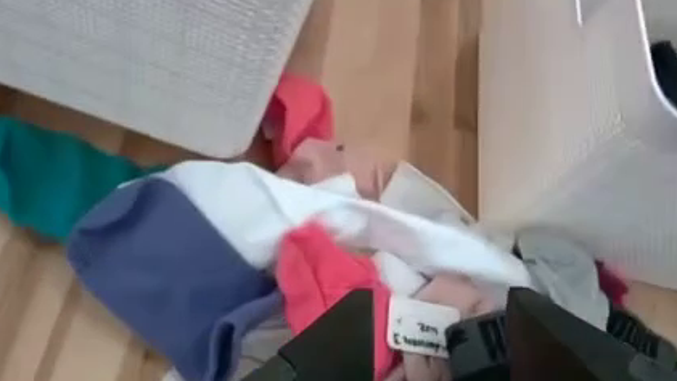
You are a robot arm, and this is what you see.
Input: If the hand sits mid-frame, which side of it, left or right, has less room to spare because of the grey garment near <562, 266>?
A: right B: left
Output: A
Input: Should a rope on the grey garment near <562, 266> be pulled rightwards to centre it in the frame?
A: yes B: no
Output: B
